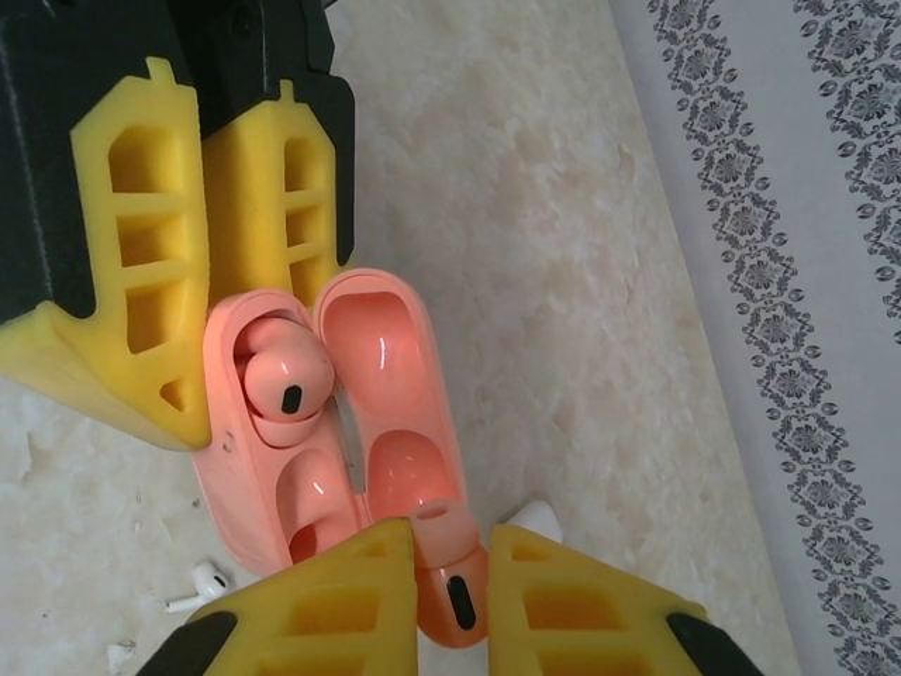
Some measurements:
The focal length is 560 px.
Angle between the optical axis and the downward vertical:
35°
